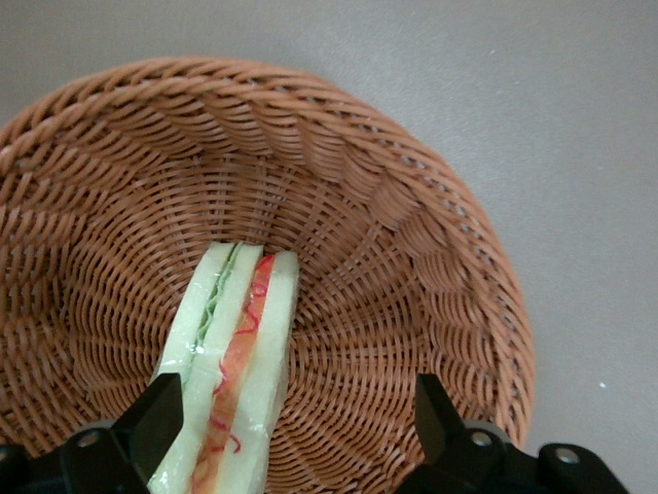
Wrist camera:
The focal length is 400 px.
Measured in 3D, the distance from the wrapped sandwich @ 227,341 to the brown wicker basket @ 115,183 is 4.4 in.
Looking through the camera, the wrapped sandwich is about 6.8 in away.
